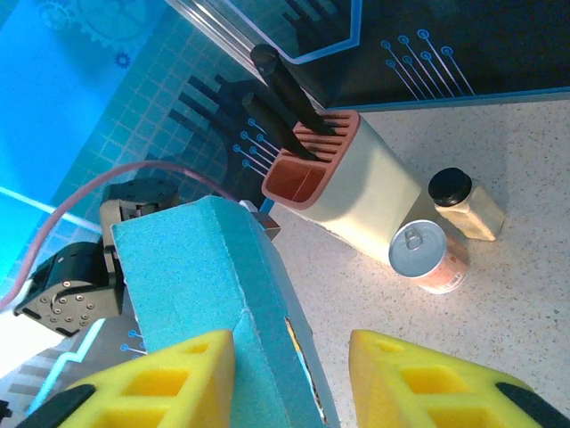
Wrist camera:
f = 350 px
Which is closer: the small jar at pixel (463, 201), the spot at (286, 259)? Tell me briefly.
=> The small jar at pixel (463, 201) is nearer the lens.
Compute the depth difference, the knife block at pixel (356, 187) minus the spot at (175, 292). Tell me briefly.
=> Something like 29.9 centimetres.
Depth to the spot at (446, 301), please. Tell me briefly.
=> About 42.5 centimetres.
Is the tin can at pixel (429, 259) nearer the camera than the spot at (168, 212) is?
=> nope
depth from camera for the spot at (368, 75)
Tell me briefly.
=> Looks like 66.4 centimetres.
